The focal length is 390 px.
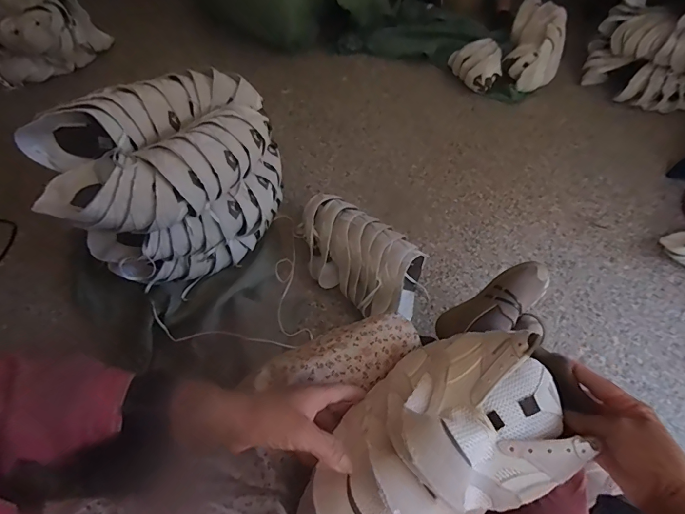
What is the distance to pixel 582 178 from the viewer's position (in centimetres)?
121.9

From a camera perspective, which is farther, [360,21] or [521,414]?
[360,21]

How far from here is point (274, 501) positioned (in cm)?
36.2

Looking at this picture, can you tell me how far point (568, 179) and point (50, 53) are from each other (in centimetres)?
184.2

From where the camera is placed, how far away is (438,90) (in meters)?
1.451

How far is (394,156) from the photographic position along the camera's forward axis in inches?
49.67

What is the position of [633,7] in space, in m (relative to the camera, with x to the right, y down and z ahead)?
(1.034, -0.890, 1.386)

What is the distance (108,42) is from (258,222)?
1.267 m

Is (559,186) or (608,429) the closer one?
(608,429)

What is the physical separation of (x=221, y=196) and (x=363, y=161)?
1.838ft

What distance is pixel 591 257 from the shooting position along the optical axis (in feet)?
3.444

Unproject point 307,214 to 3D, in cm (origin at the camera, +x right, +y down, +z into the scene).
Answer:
(-9.0, -11.1, 101.4)

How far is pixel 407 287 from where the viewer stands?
99.2 centimetres

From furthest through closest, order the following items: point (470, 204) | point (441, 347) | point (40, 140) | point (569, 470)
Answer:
point (470, 204) → point (40, 140) → point (441, 347) → point (569, 470)

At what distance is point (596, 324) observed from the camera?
3.109 feet

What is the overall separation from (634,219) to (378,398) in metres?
1.102

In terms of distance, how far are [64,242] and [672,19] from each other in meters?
1.949

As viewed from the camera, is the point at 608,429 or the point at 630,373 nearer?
the point at 608,429

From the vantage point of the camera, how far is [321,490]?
0.356 meters

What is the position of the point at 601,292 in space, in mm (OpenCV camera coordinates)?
(662, 90, 993)

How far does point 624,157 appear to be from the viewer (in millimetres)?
1283

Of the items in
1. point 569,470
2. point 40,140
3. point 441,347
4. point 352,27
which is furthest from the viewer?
point 352,27

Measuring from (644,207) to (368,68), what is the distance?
3.472 feet
